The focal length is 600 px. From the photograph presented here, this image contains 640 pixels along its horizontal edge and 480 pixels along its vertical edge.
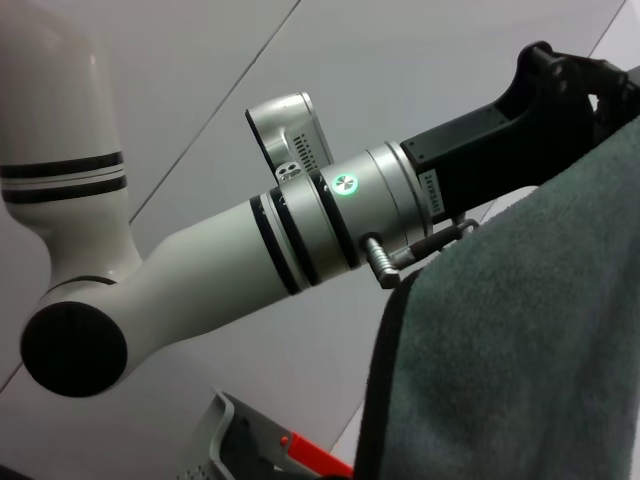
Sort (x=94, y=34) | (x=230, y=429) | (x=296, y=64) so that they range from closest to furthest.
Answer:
(x=230, y=429)
(x=94, y=34)
(x=296, y=64)

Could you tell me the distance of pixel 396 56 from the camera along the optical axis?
0.797m

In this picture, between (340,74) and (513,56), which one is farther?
(513,56)

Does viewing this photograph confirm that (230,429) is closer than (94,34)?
Yes

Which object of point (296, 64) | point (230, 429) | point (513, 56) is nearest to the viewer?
point (230, 429)

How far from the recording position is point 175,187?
0.682 metres

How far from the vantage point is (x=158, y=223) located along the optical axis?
0.679m

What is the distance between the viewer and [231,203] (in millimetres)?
717

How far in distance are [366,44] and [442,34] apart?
122mm

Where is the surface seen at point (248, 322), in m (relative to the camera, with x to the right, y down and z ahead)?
(-0.097, 0.100, 0.749)

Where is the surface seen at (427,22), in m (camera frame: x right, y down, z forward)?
(0.134, -0.292, 0.812)

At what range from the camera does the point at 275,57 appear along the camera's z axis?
0.718 m

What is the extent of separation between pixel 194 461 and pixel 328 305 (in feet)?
1.092

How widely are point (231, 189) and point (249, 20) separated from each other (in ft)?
0.636

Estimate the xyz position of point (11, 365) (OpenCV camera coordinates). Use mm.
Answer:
(-323, 127, 627)

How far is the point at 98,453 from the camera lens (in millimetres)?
679

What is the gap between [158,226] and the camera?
2.228 feet

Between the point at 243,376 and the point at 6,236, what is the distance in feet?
1.025

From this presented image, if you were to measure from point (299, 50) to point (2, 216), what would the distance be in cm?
37.5

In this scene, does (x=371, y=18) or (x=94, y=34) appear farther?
(x=371, y=18)

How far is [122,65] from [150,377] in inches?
13.60

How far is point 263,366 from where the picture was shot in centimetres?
76.7

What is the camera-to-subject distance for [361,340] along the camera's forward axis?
83.6cm
